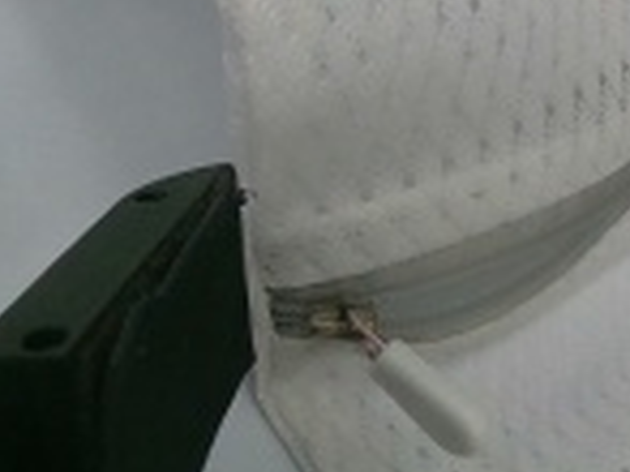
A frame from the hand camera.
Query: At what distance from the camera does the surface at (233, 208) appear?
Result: The distance from the camera to the surface at (233, 208) is 9.7 centimeters.
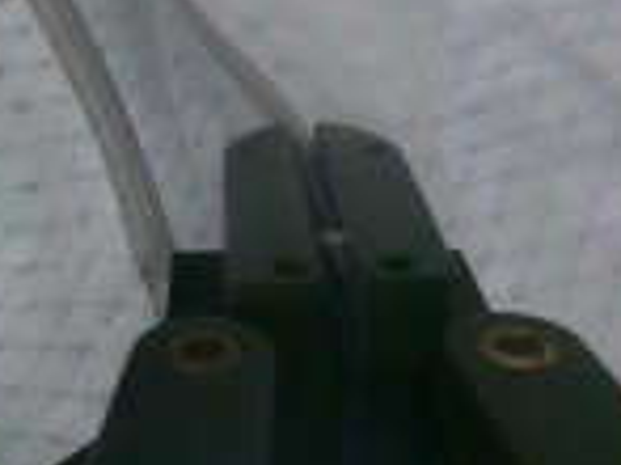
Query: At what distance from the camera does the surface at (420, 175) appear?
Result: The distance from the camera to the surface at (420, 175) is 14.1 centimeters.
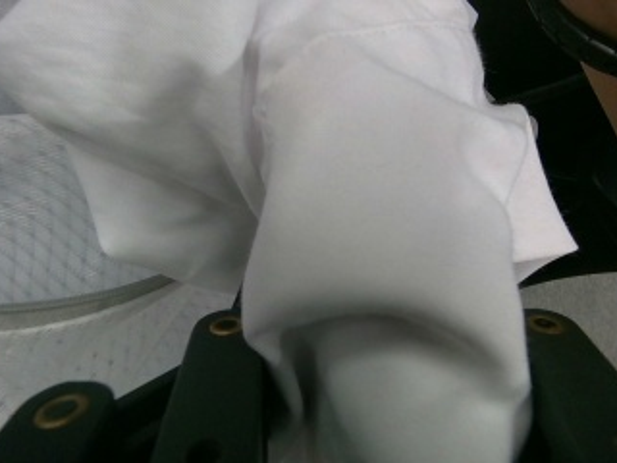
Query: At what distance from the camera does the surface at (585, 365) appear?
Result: The distance from the camera to the surface at (585, 365) is 6.2 centimeters.
